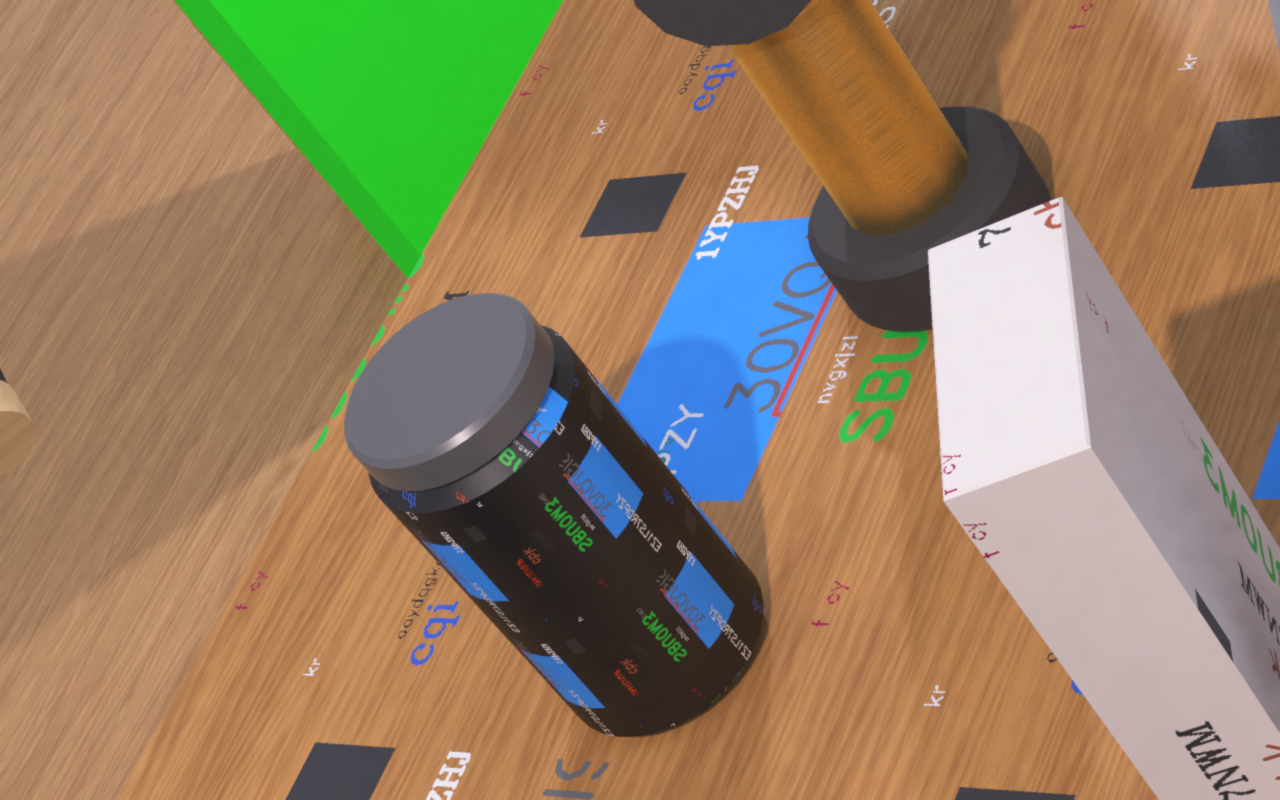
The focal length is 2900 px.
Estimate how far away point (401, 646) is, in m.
1.050
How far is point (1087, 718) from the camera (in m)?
0.859
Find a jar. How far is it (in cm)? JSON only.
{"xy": [554, 514], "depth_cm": 87.9}
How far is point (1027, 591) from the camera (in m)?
0.708
